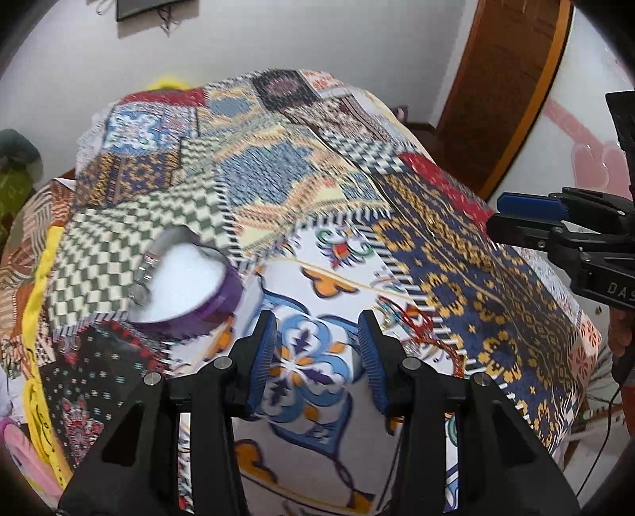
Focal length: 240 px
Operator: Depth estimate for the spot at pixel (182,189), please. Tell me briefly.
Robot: Its depth is about 27.5 cm.
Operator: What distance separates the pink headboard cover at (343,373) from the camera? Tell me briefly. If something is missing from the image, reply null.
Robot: null
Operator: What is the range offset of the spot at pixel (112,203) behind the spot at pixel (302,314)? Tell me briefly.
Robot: Something like 10.8 cm.
